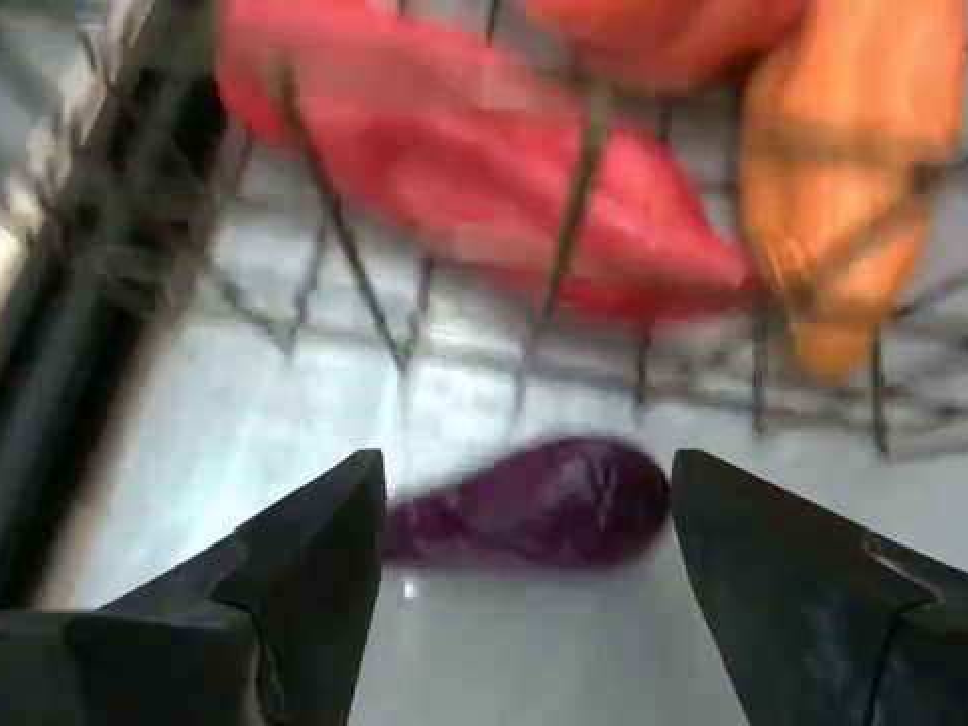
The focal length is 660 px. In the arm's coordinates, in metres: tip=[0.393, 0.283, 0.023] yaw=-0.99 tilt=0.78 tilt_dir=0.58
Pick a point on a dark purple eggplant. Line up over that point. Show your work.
Dark purple eggplant: at (563, 507)
Spot straight below the gripper: (528, 485)
Offset right in the image ≈ 0.006 m
Offset up in the image ≈ -0.004 m
Image right, in the arm's axes = (cos(yaw), sin(yaw)) = (cos(-0.99), sin(-0.99)) = (0.549, -0.836)
Image up, in the arm's axes = (-sin(yaw), cos(yaw)) = (0.836, 0.549)
Move = offset right · image right + offset up · image up = 0.006 · (0.549, -0.836) + (-0.004) · (0.836, 0.549) = (0.000, -0.007) m
Target = tip + move = (0.393, 0.283) + (0.000, -0.007) = (0.393, 0.276) m
Distance to move = √(0.000² + (-0.007)²) = 0.007 m
Lined up already (within 0.02 m)? 0.007 < 0.02, so yes
